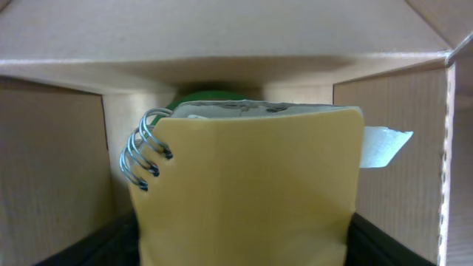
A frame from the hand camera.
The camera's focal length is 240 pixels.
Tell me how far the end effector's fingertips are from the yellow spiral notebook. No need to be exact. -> 3 centimeters in a straight line.
